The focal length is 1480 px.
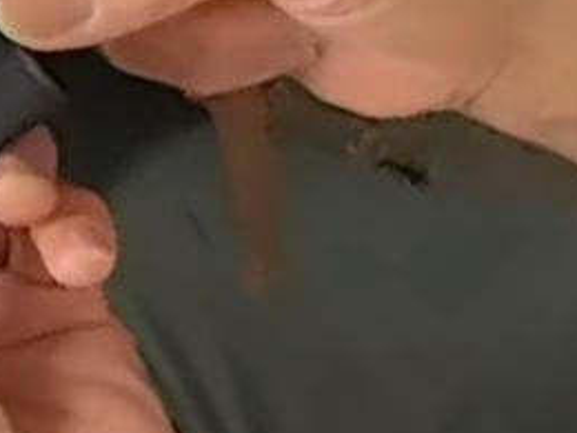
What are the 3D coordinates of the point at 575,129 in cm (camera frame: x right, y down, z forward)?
(6.0, -1.8, 31.5)

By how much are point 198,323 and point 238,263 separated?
0.028m

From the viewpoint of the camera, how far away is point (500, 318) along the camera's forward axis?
0.557 meters

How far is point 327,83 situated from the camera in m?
0.301

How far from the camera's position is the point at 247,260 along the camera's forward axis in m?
0.561

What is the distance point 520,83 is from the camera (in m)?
0.299

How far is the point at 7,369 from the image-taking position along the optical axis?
287mm

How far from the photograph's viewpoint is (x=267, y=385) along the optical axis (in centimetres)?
56.1

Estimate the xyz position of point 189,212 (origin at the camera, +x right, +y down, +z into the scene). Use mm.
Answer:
(-38, -2, 562)

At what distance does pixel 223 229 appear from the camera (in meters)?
0.562

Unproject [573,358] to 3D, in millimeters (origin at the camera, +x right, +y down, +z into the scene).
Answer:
(103, 52, 551)

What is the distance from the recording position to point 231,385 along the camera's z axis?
56.5 centimetres

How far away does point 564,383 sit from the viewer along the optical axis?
55.1 cm
